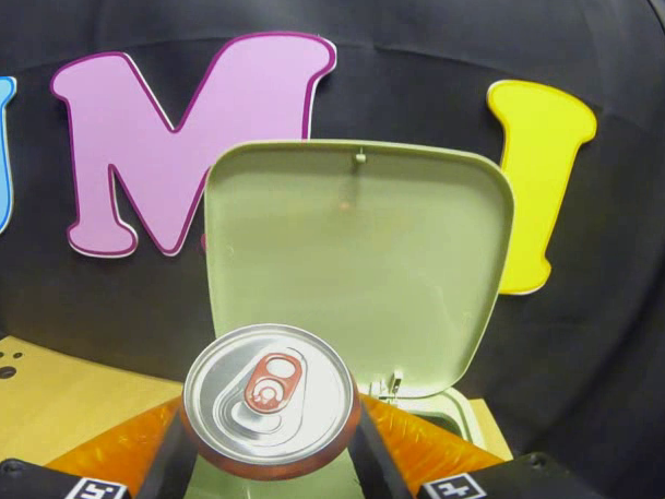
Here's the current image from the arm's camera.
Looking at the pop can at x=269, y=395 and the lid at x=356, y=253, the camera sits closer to the pop can.
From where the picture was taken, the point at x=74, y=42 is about 10.6 inches away.
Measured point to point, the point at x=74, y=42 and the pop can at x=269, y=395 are 19.0 inches apart.
